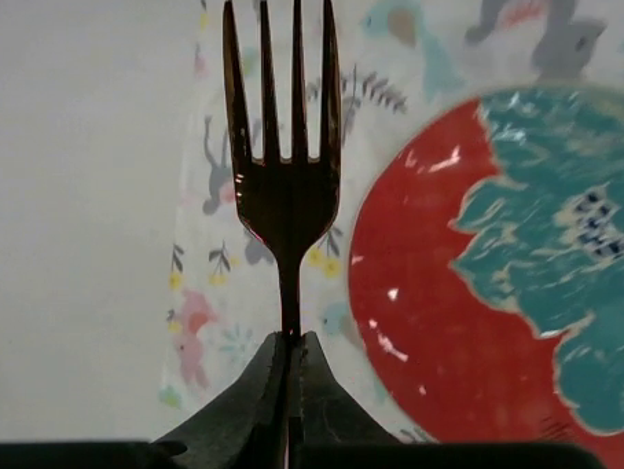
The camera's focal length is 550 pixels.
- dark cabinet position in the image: not in view
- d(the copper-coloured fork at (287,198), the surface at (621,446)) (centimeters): 25
